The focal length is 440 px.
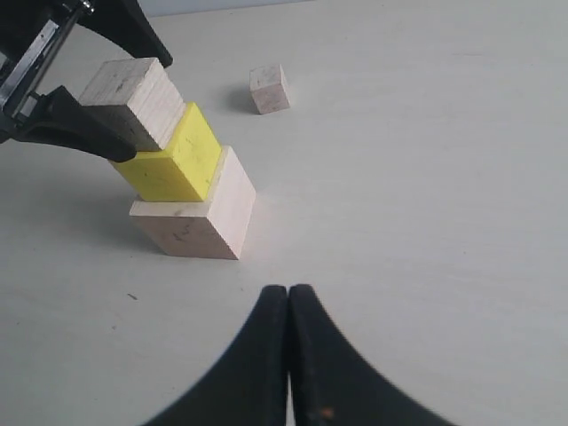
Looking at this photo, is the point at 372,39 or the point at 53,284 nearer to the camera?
the point at 53,284

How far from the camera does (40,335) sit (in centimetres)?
44.9

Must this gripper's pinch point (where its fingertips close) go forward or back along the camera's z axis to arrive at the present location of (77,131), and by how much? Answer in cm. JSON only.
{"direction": "forward", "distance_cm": 16.2}

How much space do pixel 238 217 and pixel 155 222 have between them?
7.8 centimetres

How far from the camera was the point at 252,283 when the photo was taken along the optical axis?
41.2 cm

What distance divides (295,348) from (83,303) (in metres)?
0.425

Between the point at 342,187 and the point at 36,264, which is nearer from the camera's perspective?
the point at 342,187

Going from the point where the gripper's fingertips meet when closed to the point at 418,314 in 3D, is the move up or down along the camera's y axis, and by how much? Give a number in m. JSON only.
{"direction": "down", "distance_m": 0.062}

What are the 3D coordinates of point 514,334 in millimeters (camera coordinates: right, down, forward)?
(172, 102, 327)

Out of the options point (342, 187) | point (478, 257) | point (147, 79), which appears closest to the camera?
point (147, 79)

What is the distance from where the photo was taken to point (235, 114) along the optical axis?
0.562m

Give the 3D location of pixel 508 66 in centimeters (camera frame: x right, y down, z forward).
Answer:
(24.4, -14.0, 47.7)

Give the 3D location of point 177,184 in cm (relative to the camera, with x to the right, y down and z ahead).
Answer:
(-8.7, -1.0, 36.5)

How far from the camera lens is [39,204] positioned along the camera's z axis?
1.861ft

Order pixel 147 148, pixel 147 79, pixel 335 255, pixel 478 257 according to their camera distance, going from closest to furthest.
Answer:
pixel 147 79, pixel 147 148, pixel 478 257, pixel 335 255

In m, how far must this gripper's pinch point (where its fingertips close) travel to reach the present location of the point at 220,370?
0.045

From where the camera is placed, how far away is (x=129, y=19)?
0.302 meters

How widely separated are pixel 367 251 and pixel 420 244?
0.046 meters

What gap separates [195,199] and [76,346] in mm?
196

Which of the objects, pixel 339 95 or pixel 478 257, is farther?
pixel 339 95

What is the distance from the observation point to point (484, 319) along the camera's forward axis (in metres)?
0.339

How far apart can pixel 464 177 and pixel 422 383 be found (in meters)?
0.192

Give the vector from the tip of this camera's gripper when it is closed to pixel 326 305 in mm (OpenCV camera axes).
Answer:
(36, 62, 260)

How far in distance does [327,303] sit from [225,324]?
0.095 meters

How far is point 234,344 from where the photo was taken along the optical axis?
86 mm

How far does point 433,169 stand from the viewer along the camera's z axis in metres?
0.429

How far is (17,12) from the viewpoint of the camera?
255 millimetres
